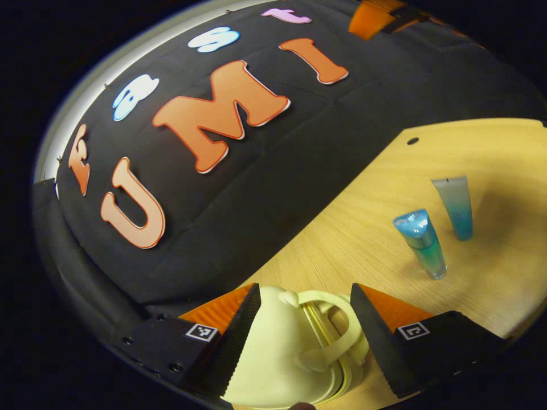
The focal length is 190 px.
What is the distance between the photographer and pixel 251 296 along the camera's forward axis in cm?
12.4

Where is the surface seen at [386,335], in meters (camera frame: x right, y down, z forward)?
(0.050, 0.073, 0.054)

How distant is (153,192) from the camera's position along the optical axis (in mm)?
539

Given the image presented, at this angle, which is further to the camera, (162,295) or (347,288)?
(162,295)

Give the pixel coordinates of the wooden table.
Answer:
(499, 159)

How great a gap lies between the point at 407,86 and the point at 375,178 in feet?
1.493

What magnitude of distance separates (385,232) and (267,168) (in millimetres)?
431

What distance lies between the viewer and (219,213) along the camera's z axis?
0.613m

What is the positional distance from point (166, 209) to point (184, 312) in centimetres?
55.5

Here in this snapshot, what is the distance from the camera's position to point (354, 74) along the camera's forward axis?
0.450 m

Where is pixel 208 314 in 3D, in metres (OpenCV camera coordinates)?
(-0.044, 0.075, 0.089)

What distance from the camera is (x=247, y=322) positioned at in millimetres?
100

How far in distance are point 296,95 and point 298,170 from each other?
12.88 inches

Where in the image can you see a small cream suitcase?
(276, 359)

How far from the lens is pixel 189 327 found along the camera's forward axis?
0.213ft

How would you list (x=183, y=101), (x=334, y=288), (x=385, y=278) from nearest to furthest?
(x=385, y=278) < (x=334, y=288) < (x=183, y=101)

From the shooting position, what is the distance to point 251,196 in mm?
620

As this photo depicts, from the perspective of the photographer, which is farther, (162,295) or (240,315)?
(162,295)

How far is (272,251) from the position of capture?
681mm
